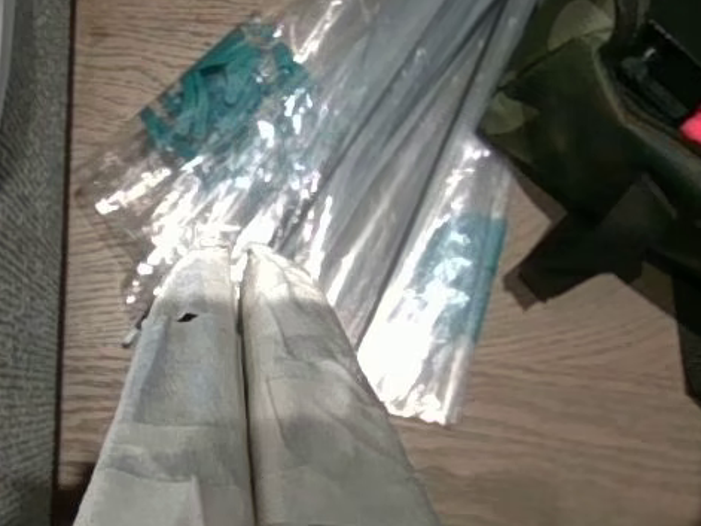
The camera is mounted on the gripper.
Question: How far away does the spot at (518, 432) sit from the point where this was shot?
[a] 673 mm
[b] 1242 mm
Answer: [a]

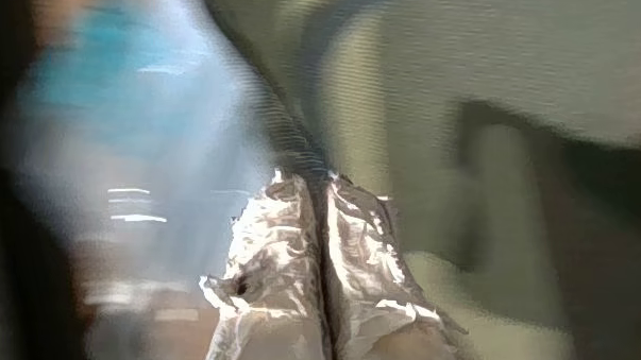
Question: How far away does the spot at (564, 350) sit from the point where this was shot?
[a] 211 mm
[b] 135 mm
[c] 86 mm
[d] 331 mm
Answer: [a]

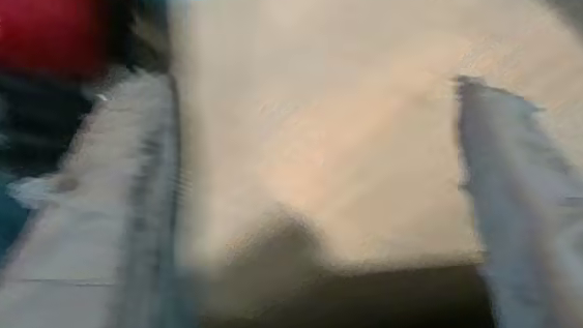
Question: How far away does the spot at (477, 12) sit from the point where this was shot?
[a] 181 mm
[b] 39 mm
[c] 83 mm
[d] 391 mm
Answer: [d]

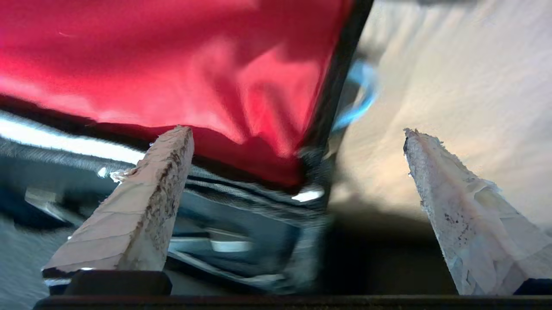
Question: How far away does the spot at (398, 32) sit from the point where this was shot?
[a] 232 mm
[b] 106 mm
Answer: [a]

